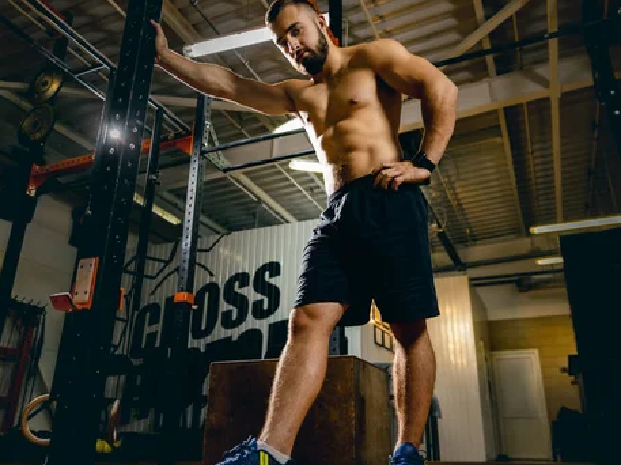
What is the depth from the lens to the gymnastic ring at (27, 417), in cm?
288.6
